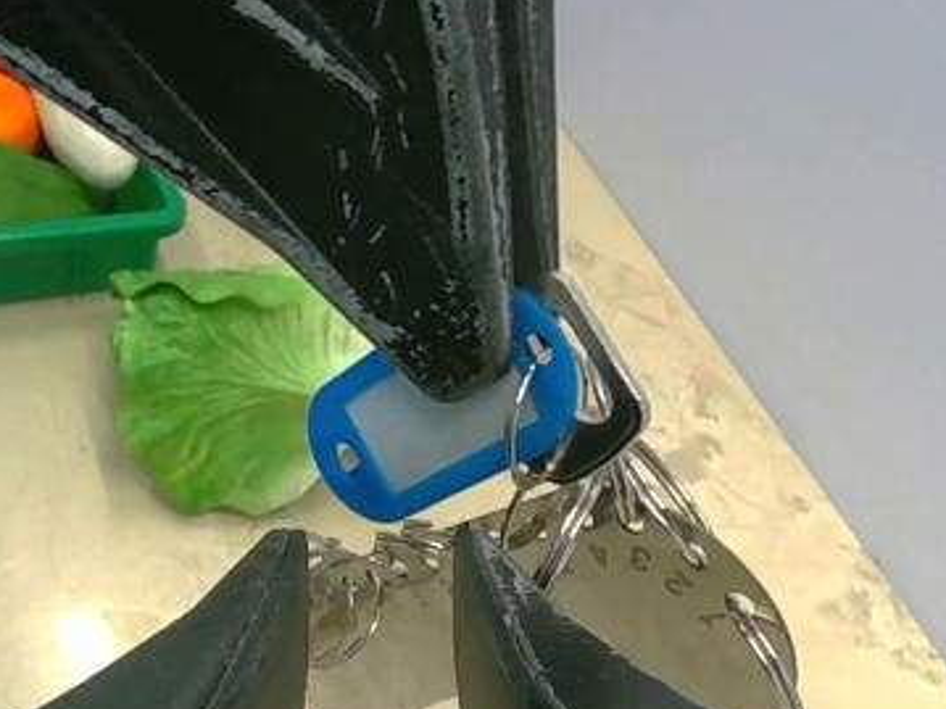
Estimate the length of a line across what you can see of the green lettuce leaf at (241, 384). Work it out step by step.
True size: about 12.0 cm
Edges: (237, 271), (246, 513)
Size in pixels = sqrt((246 - 237)^2 + (513 - 271)^2) = 242 px
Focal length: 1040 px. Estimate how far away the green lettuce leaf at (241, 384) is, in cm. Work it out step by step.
Distance from the camera = focal length * true size / size in pixels = 1040 * 12.0 / 242 = 51.6 cm
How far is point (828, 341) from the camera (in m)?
0.631
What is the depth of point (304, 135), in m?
0.114
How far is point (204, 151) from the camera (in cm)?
12.0
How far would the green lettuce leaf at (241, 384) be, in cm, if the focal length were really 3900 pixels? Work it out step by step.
Distance from the camera = focal length * true size / size in pixels = 3900 * 12.0 / 242 = 193.4 cm
